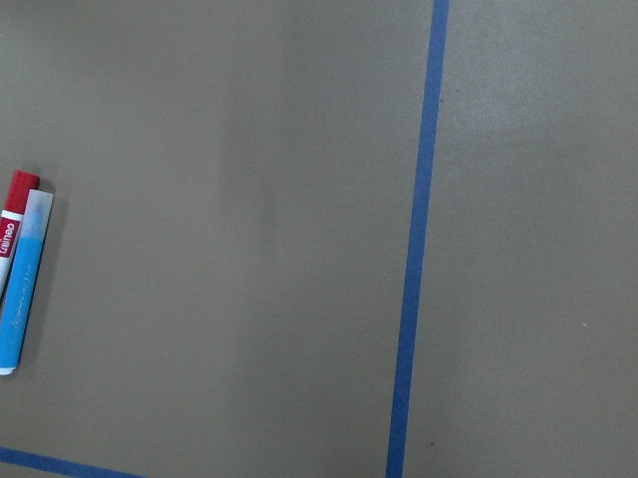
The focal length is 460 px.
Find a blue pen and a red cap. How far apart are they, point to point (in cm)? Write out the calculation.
Blue pen: at (23, 276), depth ≈ 32.7 cm
Red cap: at (25, 181), depth ≈ 33.5 cm
Difference in the image plane ≈ 6.9 cm
Depth difference = 33.5 − 32.7 = 0.8 cm
Distance = √(difference in the image plane² + depth difference²) = √(6.9² + 0.8²) = 6.9 cm
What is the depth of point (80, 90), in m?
0.35
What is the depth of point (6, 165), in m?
0.35
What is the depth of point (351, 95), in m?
0.31
